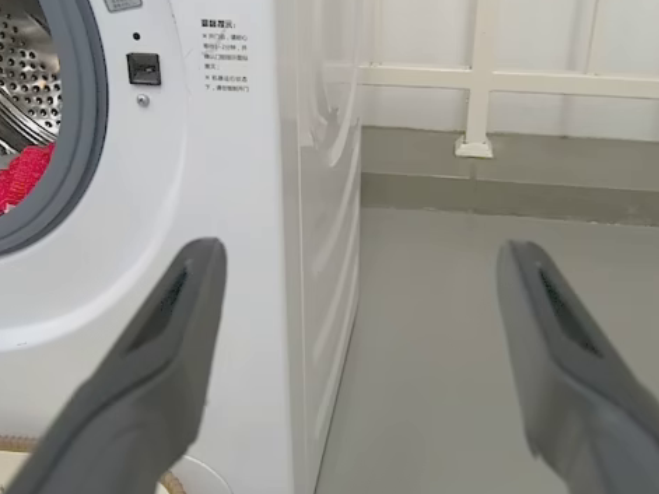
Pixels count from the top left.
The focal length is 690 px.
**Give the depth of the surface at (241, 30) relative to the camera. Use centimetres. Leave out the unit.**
42.6

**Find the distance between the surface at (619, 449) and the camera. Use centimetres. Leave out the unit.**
7.2

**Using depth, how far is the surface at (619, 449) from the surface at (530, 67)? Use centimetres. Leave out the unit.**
146.4

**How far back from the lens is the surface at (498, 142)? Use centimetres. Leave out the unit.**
149.3

